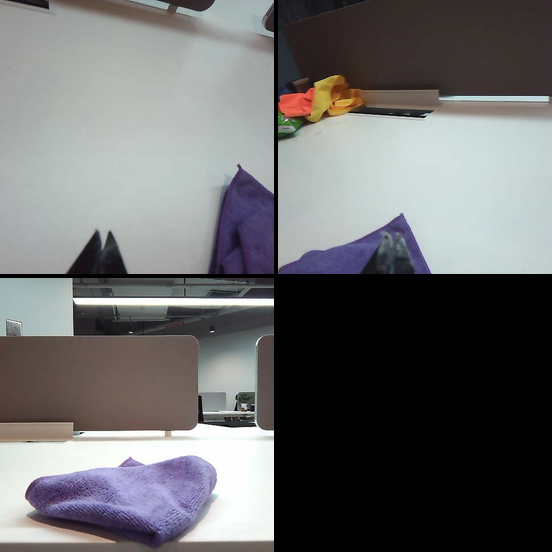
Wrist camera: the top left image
**What distance separates point column 249, row 238 from the camera? Round it.**
0.25 m

**What distance separates point column 24, row 117 from the camera? Round it.**
0.29 m

**Between the cloth near column 263, row 229 and point column 37, row 28, what's the distance? Round it.**
0.43 m

**What is the Euclidean distance between point column 95, row 142 and point column 249, row 238? Round it.**
0.19 m

**how about the cloth near column 263, row 229, is it farther than 0.4 m from the camera
Return a boolean.**
false

**Depth reading at point column 265, row 260? Round it.**
0.23 m

**how far away is point column 266, row 230 from point column 24, row 117
Round it.**
0.28 m

**Point column 36, row 97 further away than point column 266, row 230? Return a boolean.**
true

